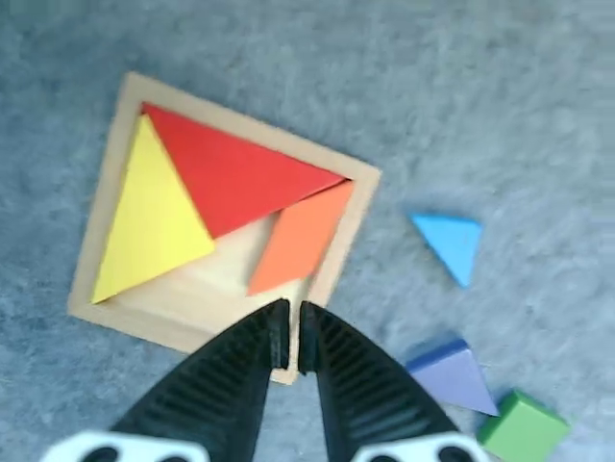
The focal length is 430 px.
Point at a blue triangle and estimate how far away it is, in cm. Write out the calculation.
Location: (449, 243)
Edge pixels: (436, 252), (477, 221)
Size in the image = sqrt((477 - 436)^2 + (252 - 221)^2) = 51 px
Actual size ≈ 2.4 cm
Depth = focal length * actual size / size in the image = 430 * 2.4 / 51 = 20.2 cm
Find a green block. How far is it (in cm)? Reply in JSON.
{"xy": [523, 428], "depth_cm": 23.3}
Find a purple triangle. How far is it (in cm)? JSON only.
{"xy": [452, 374], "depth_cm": 22.7}
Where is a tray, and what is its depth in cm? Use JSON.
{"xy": [206, 289], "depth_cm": 22.4}
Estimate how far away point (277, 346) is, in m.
0.11
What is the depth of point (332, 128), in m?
0.20
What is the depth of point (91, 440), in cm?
7.2
